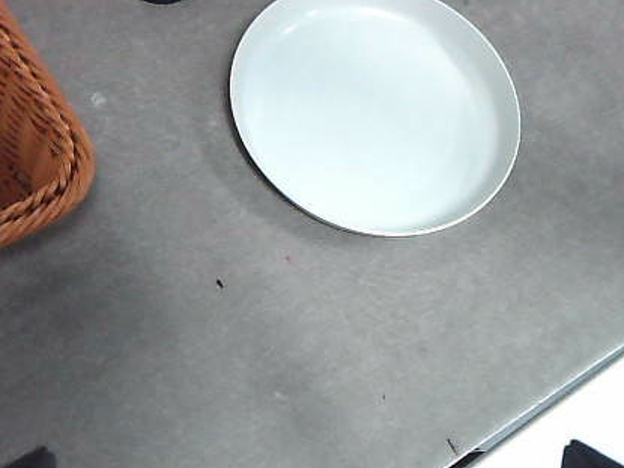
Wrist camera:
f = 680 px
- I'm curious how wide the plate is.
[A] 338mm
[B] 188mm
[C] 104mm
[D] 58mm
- [B]
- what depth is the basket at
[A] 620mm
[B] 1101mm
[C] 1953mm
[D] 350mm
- [D]
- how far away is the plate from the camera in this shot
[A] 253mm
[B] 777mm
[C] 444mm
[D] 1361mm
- [C]
